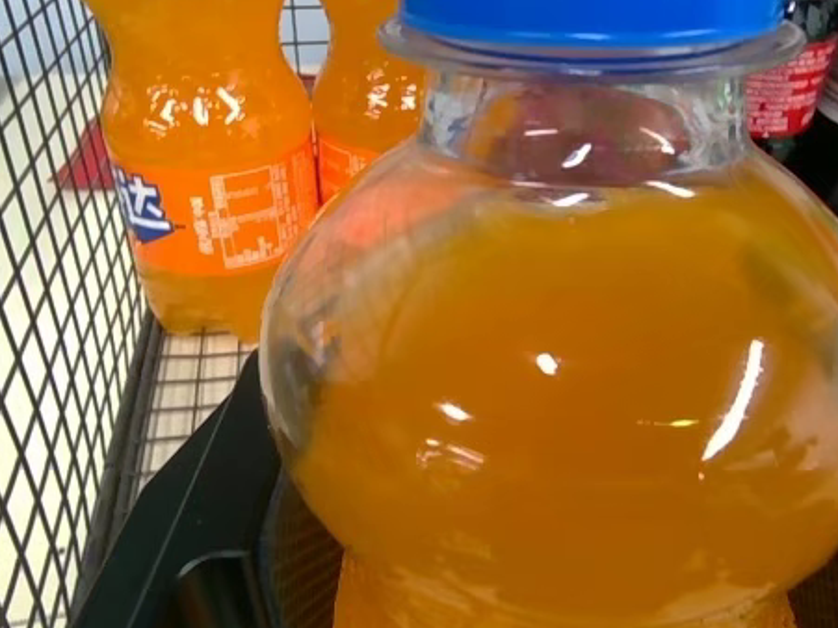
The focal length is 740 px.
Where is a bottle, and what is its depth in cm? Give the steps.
Position in the image: (205, 121)
Endpoints: (107, 93), (284, 58)
Size in pixels = √((284 - 107)² + (93 - 58)²) = 180 px
Actual size ≈ 5.8 cm
Distance = focal length × actual size / size in pixels = 740 × 5.8 / 180 = 23.8 cm
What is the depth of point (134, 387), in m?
0.24
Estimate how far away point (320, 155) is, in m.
0.25
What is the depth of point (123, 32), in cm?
21.7
